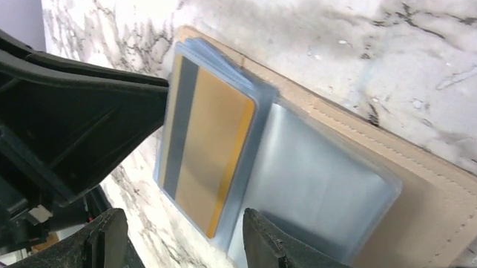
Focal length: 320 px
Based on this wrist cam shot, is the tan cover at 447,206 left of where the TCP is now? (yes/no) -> No
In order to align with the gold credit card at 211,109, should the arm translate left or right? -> Right
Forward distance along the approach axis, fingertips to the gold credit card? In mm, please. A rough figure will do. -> 36 mm
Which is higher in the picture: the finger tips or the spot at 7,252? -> The finger tips
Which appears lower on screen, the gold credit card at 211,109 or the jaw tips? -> The jaw tips
